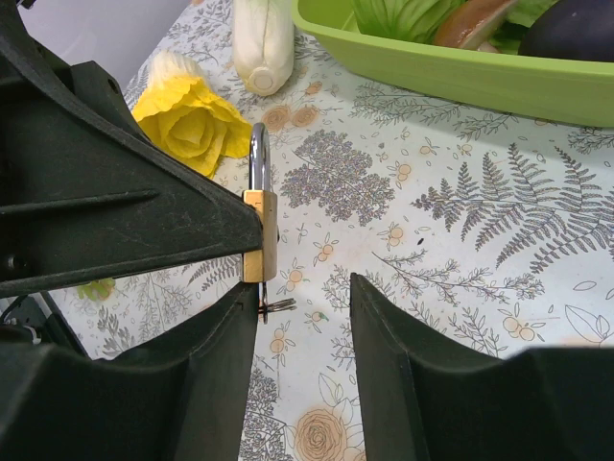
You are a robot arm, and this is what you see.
Input: If the camera image is displayed rotated a half-turn, which side, right or left, would the eggplant at [574, 29] be on relative to the white vegetable at [263, 33]?
Output: left
Input: Pushing the white vegetable at [263, 33] over toward the eggplant at [574, 29]: right or left, camera view?
Output: right
Input: Is `depth(the white vegetable at [263, 33]) - depth(the eggplant at [574, 29])` negative or positive?
Output: positive
